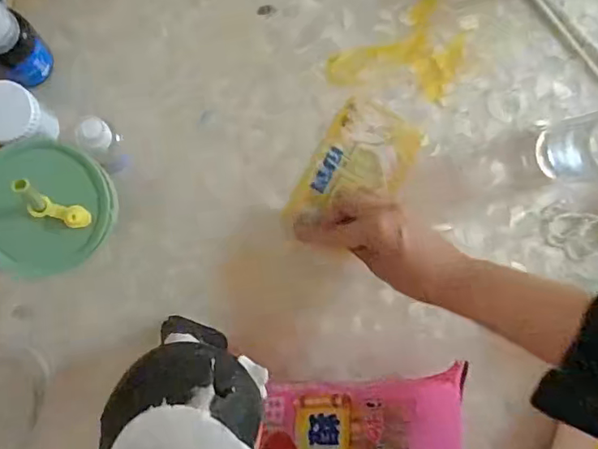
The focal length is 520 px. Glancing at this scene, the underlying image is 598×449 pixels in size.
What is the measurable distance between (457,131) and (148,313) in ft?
1.181

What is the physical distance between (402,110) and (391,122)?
0.057 ft

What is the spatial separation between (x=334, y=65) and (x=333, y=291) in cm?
22.6

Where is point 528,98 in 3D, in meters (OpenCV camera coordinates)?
(0.229, -0.131, 0.566)

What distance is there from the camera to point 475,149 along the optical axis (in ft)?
1.819

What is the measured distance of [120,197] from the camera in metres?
0.489

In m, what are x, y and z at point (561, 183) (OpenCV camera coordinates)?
(0.255, -0.044, 0.562)

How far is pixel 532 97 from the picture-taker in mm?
566

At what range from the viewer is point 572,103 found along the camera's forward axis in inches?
22.44

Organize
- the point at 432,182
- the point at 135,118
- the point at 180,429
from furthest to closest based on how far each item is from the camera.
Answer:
1. the point at 432,182
2. the point at 135,118
3. the point at 180,429

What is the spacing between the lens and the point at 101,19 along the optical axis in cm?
48.6

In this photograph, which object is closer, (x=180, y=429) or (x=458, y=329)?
(x=180, y=429)

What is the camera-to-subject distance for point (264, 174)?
0.519 m

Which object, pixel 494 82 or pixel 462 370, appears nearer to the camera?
pixel 462 370

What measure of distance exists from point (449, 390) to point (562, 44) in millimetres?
366

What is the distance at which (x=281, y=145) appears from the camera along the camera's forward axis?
20.49 inches

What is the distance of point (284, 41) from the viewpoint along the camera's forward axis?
517 millimetres

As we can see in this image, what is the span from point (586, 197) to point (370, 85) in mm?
242

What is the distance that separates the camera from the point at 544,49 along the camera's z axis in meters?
0.566

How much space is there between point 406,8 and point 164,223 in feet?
1.089

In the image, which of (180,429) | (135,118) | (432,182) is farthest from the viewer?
(432,182)

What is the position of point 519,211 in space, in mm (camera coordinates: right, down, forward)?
(216, -16, 563)

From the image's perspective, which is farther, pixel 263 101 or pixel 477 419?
pixel 477 419
